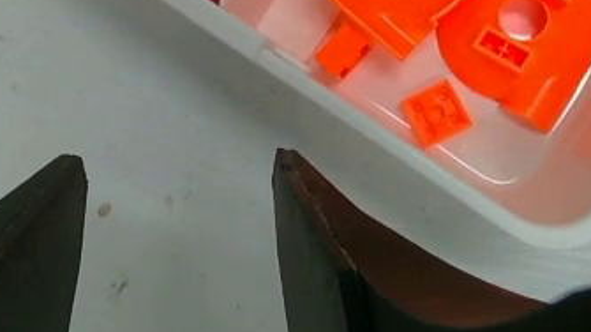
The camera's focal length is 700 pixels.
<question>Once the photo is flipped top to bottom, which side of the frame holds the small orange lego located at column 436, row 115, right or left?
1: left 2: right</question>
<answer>2</answer>
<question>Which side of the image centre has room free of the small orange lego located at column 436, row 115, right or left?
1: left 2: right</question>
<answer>1</answer>
